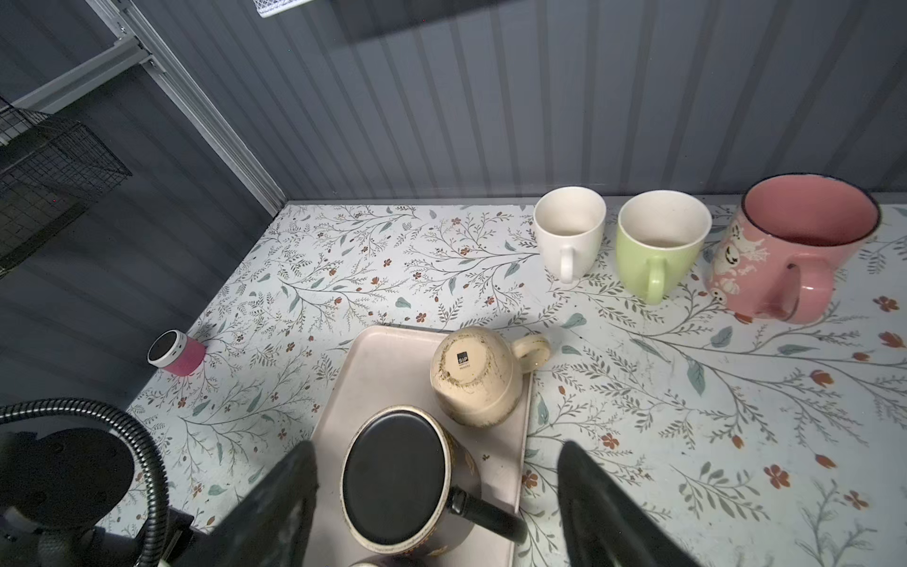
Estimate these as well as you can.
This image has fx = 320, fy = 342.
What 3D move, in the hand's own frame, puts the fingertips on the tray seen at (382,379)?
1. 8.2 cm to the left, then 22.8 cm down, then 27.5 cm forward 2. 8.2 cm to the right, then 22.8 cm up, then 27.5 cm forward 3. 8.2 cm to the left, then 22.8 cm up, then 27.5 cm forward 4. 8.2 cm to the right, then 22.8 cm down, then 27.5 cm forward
1
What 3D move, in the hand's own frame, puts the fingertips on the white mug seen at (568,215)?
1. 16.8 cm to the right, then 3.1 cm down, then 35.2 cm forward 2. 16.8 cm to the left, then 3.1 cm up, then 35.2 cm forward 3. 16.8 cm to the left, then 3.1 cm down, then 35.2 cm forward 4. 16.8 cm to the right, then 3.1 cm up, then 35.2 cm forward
1
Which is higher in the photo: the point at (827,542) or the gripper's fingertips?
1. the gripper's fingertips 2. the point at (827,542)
1
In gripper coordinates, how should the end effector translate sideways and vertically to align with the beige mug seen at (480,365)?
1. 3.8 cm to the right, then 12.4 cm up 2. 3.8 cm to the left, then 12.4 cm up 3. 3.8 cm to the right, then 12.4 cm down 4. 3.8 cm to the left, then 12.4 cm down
3
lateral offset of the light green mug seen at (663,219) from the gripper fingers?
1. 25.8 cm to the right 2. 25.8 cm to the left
1
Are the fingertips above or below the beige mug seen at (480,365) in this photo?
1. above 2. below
2
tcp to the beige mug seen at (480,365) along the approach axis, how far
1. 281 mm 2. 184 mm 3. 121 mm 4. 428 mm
2
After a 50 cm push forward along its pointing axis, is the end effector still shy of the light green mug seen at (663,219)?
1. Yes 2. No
2
